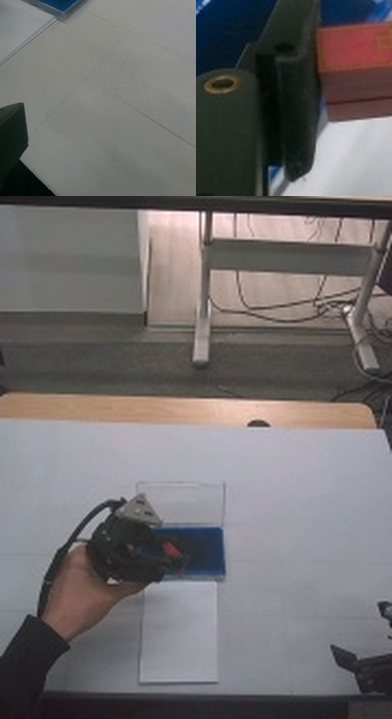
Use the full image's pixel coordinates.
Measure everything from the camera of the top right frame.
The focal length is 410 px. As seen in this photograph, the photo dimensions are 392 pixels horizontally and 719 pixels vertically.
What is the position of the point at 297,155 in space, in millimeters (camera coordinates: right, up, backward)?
(1, -12, -91)

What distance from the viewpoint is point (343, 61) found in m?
0.095

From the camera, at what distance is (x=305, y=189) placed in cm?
18.4

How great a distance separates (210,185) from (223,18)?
15.0 centimetres

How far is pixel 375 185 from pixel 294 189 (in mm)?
36

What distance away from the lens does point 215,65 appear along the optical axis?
191mm

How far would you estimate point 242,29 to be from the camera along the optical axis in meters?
0.197

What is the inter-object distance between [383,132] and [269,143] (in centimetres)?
11.3

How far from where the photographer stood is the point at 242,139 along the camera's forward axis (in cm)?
6.7

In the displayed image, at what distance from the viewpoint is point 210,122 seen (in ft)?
0.232

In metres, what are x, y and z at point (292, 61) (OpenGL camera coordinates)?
(0.000, 0.007, -0.081)

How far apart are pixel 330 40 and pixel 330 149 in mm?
100

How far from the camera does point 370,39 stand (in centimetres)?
9.7

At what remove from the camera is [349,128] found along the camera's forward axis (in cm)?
19.3

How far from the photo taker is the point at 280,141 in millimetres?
89

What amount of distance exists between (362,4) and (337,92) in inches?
4.29

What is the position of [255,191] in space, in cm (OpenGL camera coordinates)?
(-0.5, -1.2, -5.9)
